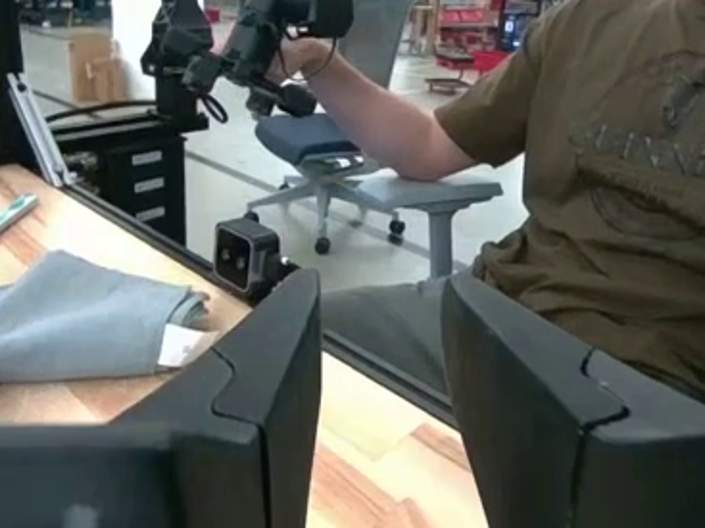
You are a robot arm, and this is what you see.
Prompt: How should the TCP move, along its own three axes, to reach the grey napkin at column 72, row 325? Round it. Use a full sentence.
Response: Getting the fingertips onto the grey napkin requires moving 7 inches to the left, 7 inches down and 10 inches forward.

